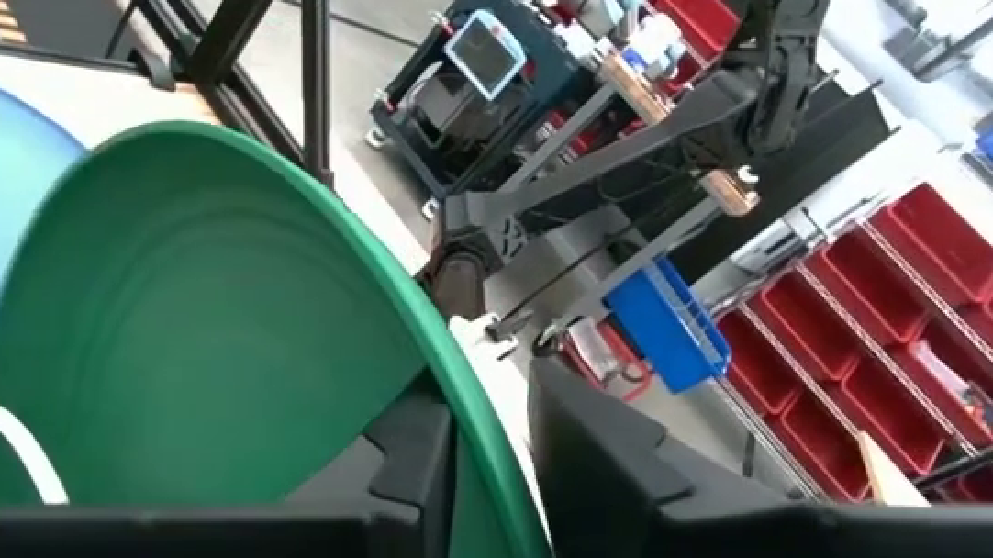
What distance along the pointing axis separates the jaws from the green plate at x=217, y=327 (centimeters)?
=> 5.0 centimetres.
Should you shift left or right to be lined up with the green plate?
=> Left.
